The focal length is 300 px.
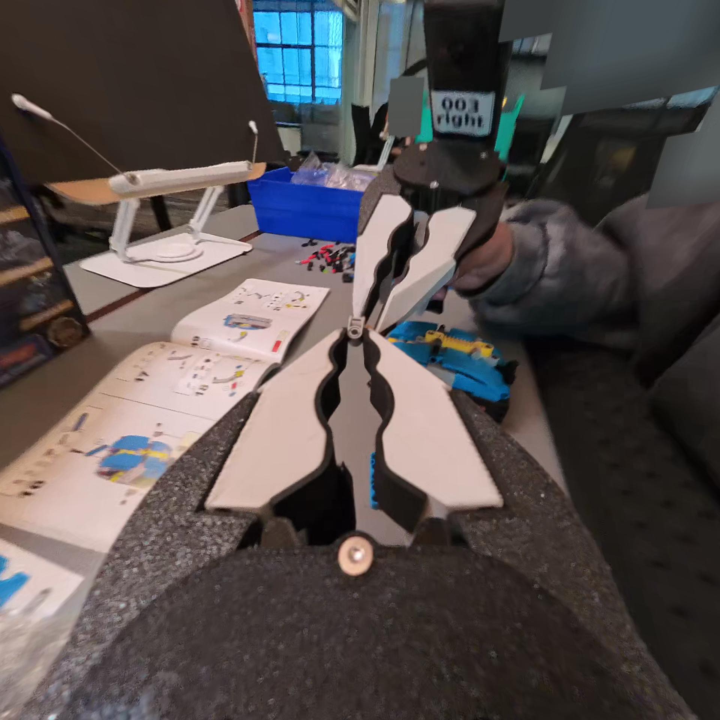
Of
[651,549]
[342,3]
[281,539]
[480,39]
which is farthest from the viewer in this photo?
[342,3]

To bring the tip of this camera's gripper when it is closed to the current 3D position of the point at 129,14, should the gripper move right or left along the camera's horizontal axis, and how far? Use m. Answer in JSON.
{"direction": "left", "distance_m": 0.269}

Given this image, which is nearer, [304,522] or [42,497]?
[304,522]

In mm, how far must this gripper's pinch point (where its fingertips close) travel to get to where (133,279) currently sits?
444

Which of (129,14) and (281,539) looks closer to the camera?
(281,539)

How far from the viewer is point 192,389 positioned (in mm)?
259

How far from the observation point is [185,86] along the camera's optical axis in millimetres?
407

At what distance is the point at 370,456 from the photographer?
235 millimetres

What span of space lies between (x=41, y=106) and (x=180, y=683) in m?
0.472

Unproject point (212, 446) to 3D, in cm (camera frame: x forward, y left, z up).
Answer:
(7.6, 3.7, -2.2)

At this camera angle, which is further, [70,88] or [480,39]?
[70,88]

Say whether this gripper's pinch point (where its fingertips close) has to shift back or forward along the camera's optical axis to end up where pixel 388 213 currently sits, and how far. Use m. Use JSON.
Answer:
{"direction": "forward", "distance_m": 0.046}

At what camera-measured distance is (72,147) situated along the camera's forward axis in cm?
30.9

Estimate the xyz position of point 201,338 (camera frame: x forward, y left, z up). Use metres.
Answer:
(0.324, 0.170, 0.023)

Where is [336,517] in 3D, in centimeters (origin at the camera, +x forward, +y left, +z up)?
(19.5, 1.5, -10.2)

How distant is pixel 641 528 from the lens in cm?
18.4

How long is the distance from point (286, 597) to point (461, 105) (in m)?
0.255

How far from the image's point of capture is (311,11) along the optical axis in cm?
484.0

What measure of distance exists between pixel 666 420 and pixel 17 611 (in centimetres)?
44.3

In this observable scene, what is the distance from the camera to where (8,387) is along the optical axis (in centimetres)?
26.4

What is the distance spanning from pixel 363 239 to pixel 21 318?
30.9cm

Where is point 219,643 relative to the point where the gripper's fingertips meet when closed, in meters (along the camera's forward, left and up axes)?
(-0.111, 0.020, -0.054)

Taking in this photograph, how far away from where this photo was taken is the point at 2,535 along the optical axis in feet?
0.577

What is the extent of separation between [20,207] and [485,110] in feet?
1.176

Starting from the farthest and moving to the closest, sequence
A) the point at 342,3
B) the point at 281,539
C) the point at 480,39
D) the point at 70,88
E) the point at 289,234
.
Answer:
the point at 342,3, the point at 289,234, the point at 70,88, the point at 480,39, the point at 281,539

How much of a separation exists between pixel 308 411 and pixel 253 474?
0.89 inches

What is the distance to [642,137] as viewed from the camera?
43.05 inches
